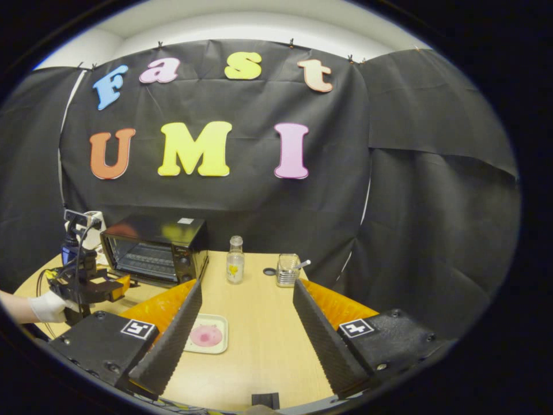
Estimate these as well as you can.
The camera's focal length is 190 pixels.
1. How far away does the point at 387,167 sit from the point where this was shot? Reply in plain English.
Close to 76.8cm.
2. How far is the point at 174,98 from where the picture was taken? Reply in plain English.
It's about 69.4cm away.
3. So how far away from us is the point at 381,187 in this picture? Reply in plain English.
I'd estimate 81.2cm.
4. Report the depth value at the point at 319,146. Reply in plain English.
Maybe 86.2cm.
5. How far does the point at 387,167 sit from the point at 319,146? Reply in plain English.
Roughly 36.7cm.
